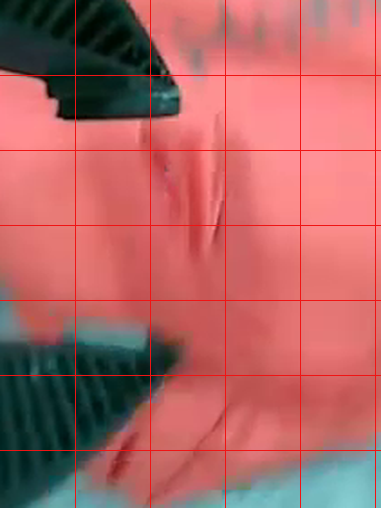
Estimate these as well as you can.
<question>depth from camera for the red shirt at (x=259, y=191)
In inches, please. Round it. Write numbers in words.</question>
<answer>Eight inches</answer>
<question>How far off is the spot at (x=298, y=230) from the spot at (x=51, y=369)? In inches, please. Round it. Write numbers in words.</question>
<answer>Five inches</answer>
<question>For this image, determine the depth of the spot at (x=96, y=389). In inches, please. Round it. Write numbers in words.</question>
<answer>Four inches</answer>
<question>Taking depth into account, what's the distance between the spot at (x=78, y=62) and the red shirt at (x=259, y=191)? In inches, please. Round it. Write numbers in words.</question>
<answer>Four inches</answer>
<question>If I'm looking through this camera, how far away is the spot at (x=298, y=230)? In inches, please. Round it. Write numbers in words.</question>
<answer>Eight inches</answer>
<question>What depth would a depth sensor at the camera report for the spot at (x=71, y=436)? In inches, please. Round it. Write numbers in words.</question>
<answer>Four inches</answer>
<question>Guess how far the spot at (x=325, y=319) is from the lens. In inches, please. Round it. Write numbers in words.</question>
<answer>Nine inches</answer>
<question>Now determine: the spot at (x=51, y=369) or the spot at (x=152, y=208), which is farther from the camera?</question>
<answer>The spot at (x=152, y=208)</answer>
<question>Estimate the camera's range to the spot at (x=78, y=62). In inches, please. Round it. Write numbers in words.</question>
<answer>Four inches</answer>
